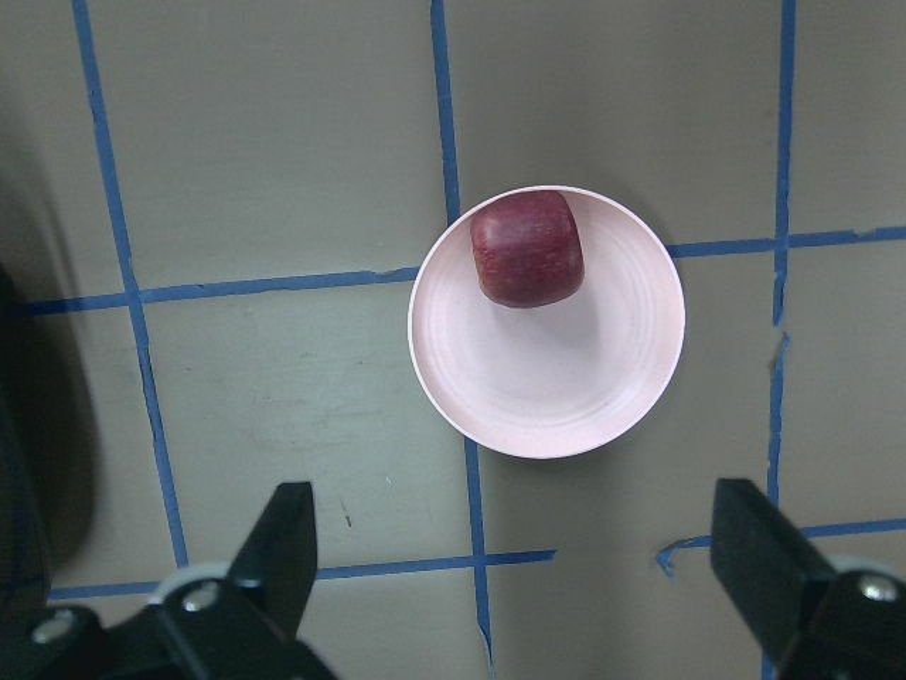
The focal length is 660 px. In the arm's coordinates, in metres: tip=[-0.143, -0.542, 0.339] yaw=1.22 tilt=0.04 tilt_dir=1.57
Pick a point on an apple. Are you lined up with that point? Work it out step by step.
Apple: pixel (527, 248)
Where the gripper would land: (473, 304)
Gap right in the image ≈ 0.032 m
Gap up in the image ≈ 0.045 m
Image right, in the arm's axes = (cos(yaw), sin(yaw)) = (cos(1.22), sin(1.22)) = (0.344, 0.939)
Image up, in the arm's axes = (-sin(yaw), cos(yaw)) = (-0.939, 0.344)
Move = gap right × image right + gap up × image up = 0.032 × (0.344, 0.939) + 0.045 × (-0.939, 0.344) = (-0.031, 0.046) m
Goal = tip + move = (-0.143, -0.542) + (-0.031, 0.046) = (-0.174, -0.496) m
Length of the move = √((-0.031)² + 0.046²) = 0.055 m
Lined up (within 0.02 m)? 0.055 ≥ 0.02, so no
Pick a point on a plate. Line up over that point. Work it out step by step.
Plate: pixel (548, 381)
Where the gripper would land: (473, 304)
Gap right in the image ≈ 0.056 m
Gap up in the image ≈ -0.059 m
Image right, in the arm's axes = (cos(yaw), sin(yaw)) = (cos(1.22), sin(1.22)) = (0.344, 0.939)
Image up, in the arm's axes = (-sin(yaw), cos(yaw)) = (-0.939, 0.344)
Move = gap right × image right + gap up × image up = 0.056 × (0.344, 0.939) + (-0.059) × (-0.939, 0.344) = (0.075, 0.032) m
Goal = tip + move = (-0.143, -0.542) + (0.075, 0.032) = (-0.068, -0.510) m
Length of the move = √(0.075² + 0.032²) = 0.082 m
Lined up already (within 0.02 m)? 0.082 ≥ 0.02, so no
